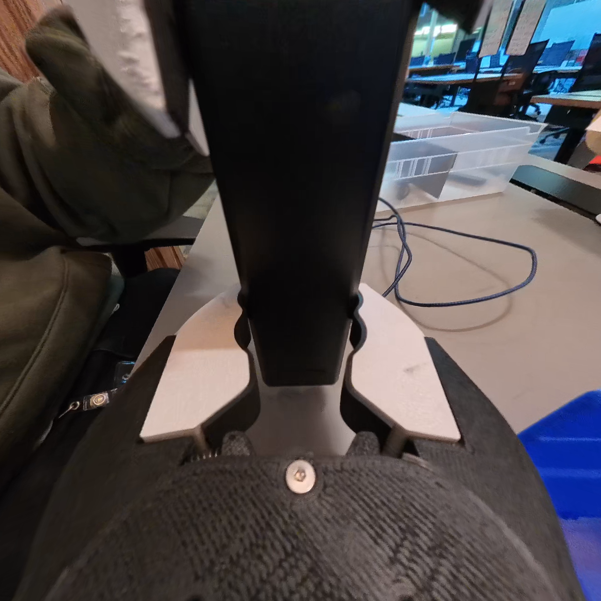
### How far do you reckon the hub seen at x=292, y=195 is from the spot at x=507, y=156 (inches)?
20.1 in.

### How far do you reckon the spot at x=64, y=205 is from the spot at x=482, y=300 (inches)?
17.0 in.

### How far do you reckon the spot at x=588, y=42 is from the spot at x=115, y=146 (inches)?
285.0 in.

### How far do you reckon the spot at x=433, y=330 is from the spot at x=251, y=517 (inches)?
8.9 in.

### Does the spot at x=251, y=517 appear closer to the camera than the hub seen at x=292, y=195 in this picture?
Yes.

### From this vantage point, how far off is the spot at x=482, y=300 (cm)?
24.7 cm.

